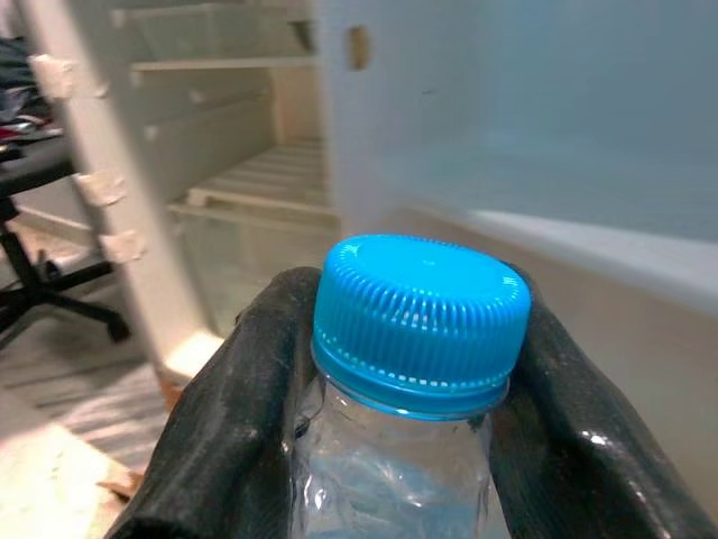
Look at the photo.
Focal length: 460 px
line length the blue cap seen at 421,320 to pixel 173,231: 64 centimetres
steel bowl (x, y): No steel bowl in this image
